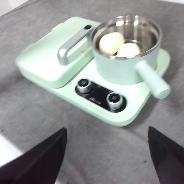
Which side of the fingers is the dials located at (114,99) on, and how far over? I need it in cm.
1.6 centimeters to the right
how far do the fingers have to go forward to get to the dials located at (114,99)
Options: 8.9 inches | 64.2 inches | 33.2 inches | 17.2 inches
8.9 inches
